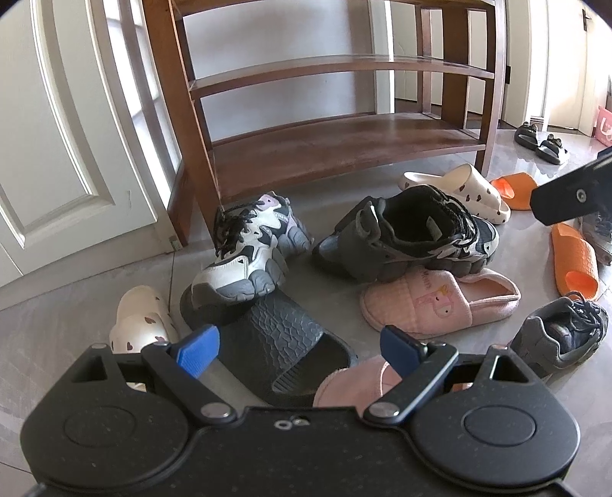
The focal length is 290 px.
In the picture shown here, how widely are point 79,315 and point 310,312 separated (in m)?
0.441

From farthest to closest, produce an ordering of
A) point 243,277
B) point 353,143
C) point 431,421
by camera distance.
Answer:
point 353,143 → point 243,277 → point 431,421

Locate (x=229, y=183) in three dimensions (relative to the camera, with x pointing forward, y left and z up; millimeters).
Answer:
(475, 128, 137)

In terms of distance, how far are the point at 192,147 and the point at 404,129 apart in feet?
1.614

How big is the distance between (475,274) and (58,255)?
0.729 meters

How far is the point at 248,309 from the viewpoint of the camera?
0.297m

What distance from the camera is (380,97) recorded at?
739mm

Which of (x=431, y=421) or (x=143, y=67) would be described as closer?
(x=431, y=421)

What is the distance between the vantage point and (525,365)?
6.9 centimetres

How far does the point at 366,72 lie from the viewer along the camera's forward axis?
0.689 meters

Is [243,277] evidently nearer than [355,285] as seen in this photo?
Yes

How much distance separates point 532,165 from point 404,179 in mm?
575

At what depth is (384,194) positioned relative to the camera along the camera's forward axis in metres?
0.560

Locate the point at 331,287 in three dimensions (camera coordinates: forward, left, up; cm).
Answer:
(40.3, -4.1, -3.7)

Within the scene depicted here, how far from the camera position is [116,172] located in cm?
37.0

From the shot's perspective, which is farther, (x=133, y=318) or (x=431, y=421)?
(x=133, y=318)

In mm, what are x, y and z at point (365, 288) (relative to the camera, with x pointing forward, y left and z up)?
(367, -82, -35)

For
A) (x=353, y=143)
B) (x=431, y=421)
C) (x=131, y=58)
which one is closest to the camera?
(x=431, y=421)

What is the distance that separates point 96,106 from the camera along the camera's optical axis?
29.0cm

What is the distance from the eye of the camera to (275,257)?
1.048 feet

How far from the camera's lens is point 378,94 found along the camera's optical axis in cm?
73.1

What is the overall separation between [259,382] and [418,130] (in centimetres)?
63.5

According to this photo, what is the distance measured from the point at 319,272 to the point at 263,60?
0.578 meters
